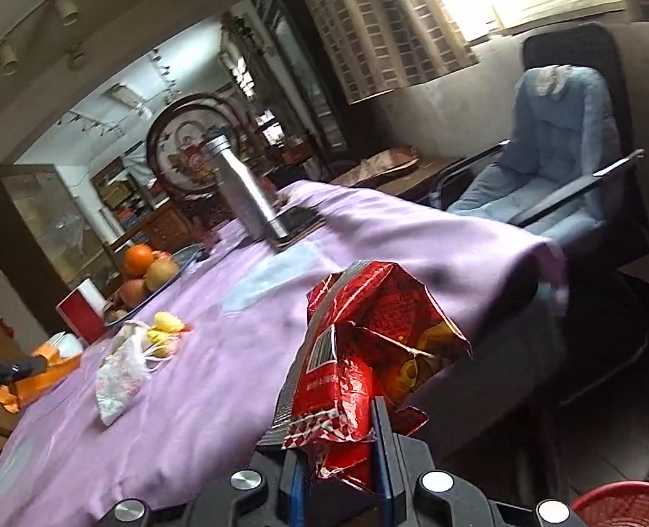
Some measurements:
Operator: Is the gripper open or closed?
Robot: Closed on a red packet.
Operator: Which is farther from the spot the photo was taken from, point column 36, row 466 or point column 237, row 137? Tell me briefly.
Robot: Point column 237, row 137 lies farther out.
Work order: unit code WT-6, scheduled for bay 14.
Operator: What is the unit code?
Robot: The unit code is WT-6.
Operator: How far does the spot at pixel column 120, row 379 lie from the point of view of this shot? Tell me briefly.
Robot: About 0.380 m from the camera.
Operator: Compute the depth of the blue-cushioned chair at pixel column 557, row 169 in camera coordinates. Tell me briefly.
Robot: Somewhere near 0.831 m.
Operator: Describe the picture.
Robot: A gripper holds a crumpled red packet in front of a table with a purple cloth, fruit and a metal bottle, with a blue-cushioned chair by the window.
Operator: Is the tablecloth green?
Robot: No, it's purple.
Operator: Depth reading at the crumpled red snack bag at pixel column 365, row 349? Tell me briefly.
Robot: Approximately 0.138 m.
